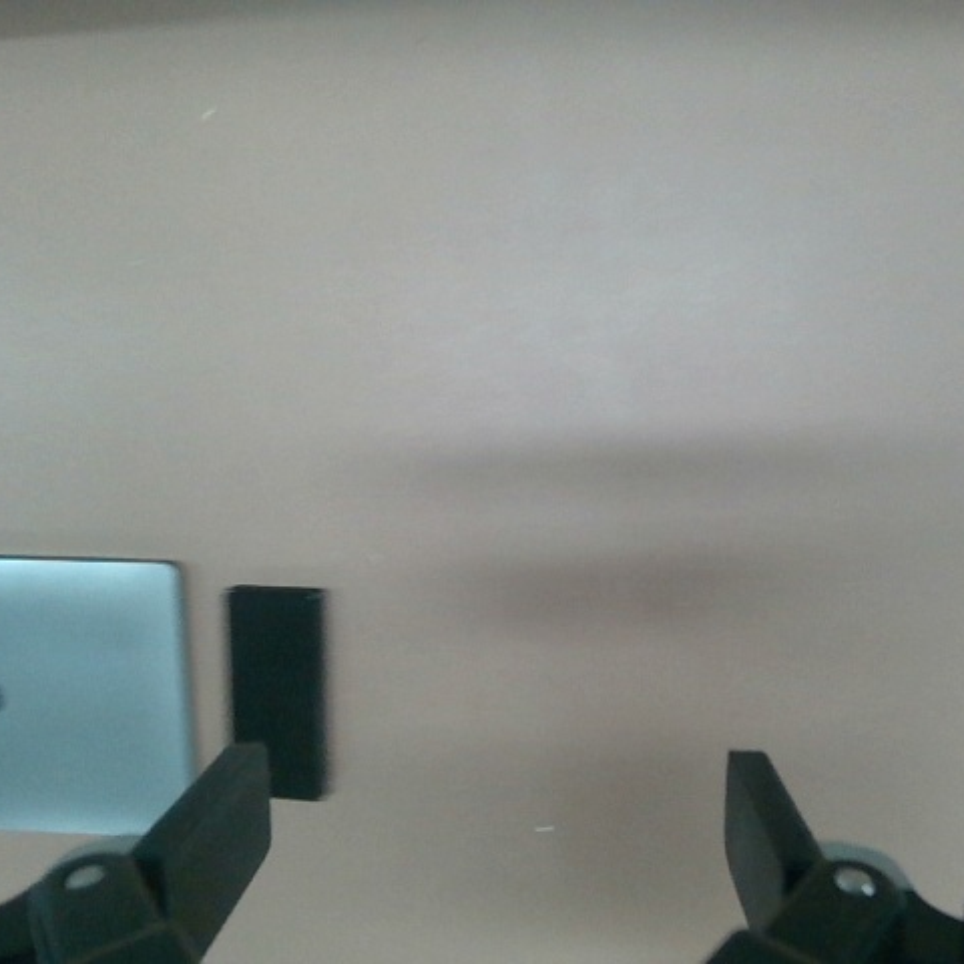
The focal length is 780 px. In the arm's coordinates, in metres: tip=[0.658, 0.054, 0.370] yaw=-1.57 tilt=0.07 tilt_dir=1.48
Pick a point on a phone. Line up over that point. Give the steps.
Phone: at (274, 621)
Where the gripper would land: (574, 512)
Error right in the picture: about -0.215 m
Error up in the picture: about -0.077 m
Picture right, in the arm's axes = (cos(yaw), sin(yaw)) = (cos(-1.57), sin(-1.57)) = (0.001, -1.000)
Picture up, in the arm's axes = (-sin(yaw), cos(yaw)) = (1.000, 0.001)
Move = error right * picture right + error up * picture up = -0.215 * (0.001, -1.000) + (-0.077) * (1.000, 0.001) = (-0.077, 0.215) m
Target = tip + move = (0.658, 0.054) + (-0.077, 0.215) = (0.581, 0.269) m
Distance to move = sqrt((-0.077)^2 + 0.215^2) = 0.228 m
Already lined up (within 0.02 m)? 0.228 >= 0.02, so no
